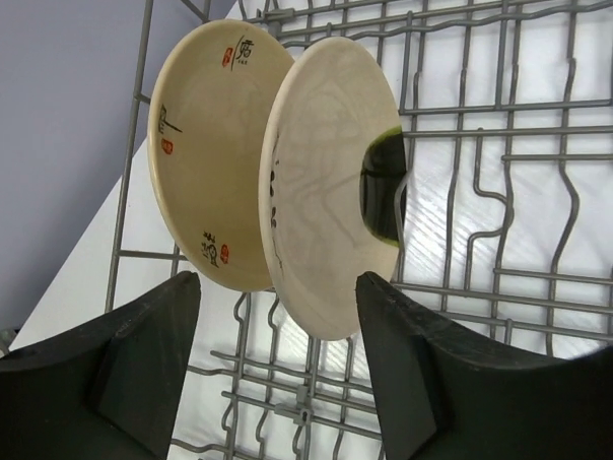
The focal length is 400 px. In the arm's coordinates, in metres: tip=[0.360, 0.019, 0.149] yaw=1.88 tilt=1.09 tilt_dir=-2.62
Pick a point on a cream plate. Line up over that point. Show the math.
Cream plate: at (221, 76)
Spot straight below the gripper: (292, 282)
Gap right in the image ≈ -0.050 m
Gap up in the image ≈ 0.116 m
Image right, in the arm's axes = (cos(yaw), sin(yaw)) = (cos(1.88), sin(1.88)) = (-0.304, 0.953)
Image up, in the arm's axes = (-sin(yaw), cos(yaw)) = (-0.953, -0.304)
Move = gap right × image right + gap up × image up = -0.050 × (-0.304, 0.953) + 0.116 × (-0.953, -0.304) = (-0.095, -0.083) m
Goal = tip + move = (0.360, 0.019) + (-0.095, -0.083) = (0.265, -0.064) m
Length of the move = √((-0.095)² + (-0.083)²) = 0.126 m
Already lined up (within 0.02 m)? 0.126 ≥ 0.02, so no
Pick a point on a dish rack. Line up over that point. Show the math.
Dish rack: at (507, 254)
Spot straight below the gripper: (292, 282)
Gap right in the image ≈ 0.093 m
Gap up in the image ≈ 0.019 m
Image right, in the arm's axes = (cos(yaw), sin(yaw)) = (cos(1.88), sin(1.88)) = (-0.304, 0.953)
Image up, in the arm's axes = (-sin(yaw), cos(yaw)) = (-0.953, -0.304)
Move = gap right × image right + gap up × image up = 0.093 × (-0.304, 0.953) + 0.019 × (-0.953, -0.304) = (-0.046, 0.083) m
Goal = tip + move = (0.360, 0.019) + (-0.046, 0.083) = (0.314, 0.102) m
Length of the move = √((-0.046)² + 0.083²) = 0.095 m
Already lined up (within 0.02 m)? 0.095 ≥ 0.02, so no
